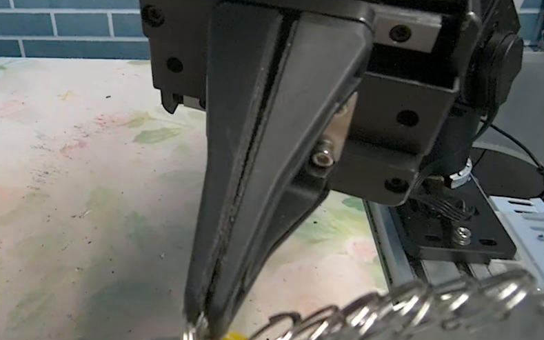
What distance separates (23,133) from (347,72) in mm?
423

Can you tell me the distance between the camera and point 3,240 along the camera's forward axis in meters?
0.321

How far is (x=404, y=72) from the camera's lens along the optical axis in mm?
142

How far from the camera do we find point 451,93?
5.43 inches

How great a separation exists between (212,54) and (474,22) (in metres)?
0.069

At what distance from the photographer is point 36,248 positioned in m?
0.318

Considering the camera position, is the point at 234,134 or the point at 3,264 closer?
the point at 234,134

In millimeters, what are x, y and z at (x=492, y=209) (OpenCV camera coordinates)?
(158, 26, 387)

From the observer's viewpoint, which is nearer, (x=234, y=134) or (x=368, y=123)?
(x=234, y=134)

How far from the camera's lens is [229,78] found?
119mm

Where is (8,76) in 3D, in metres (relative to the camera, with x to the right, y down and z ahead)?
(-0.346, -0.112, 0.549)

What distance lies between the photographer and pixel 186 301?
0.110 metres

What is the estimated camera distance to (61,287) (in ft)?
0.964

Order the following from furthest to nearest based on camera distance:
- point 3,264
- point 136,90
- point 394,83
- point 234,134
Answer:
point 136,90
point 3,264
point 394,83
point 234,134

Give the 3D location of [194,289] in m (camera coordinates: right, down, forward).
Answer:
(-0.019, 0.026, 0.110)

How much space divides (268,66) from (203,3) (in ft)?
0.096

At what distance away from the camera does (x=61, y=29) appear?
0.652 meters

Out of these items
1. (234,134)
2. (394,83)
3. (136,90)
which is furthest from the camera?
(136,90)

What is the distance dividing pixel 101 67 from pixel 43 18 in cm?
15.9

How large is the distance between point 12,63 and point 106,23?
0.147 m

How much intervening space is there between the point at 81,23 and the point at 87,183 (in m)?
0.366

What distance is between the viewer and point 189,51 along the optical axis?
14.2 centimetres
